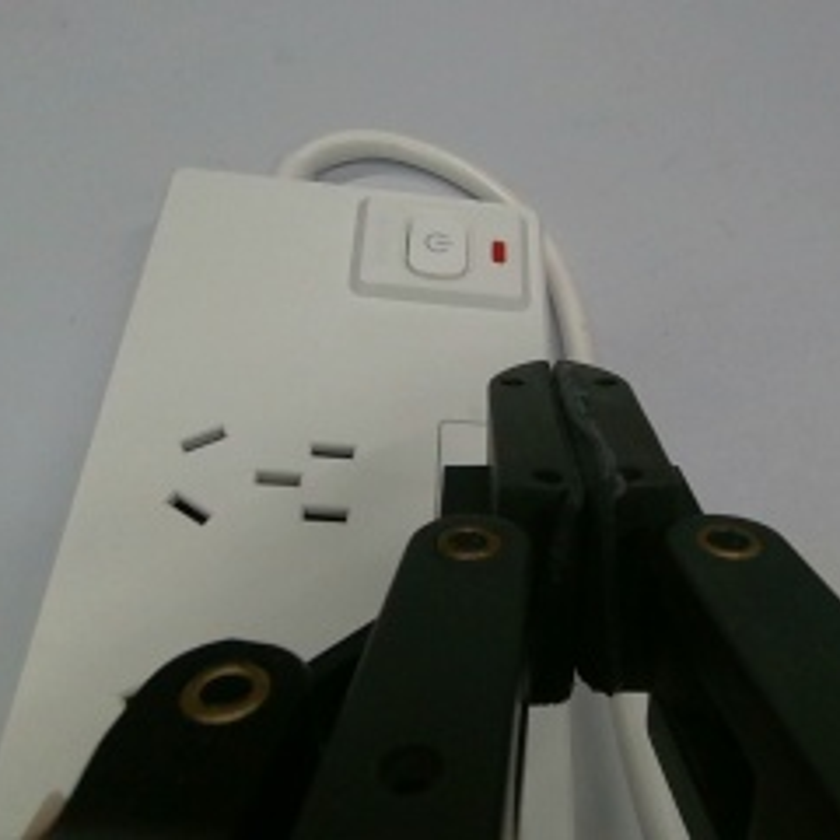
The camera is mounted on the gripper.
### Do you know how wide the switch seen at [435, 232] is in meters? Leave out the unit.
0.013

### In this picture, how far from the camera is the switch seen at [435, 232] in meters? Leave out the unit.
0.168

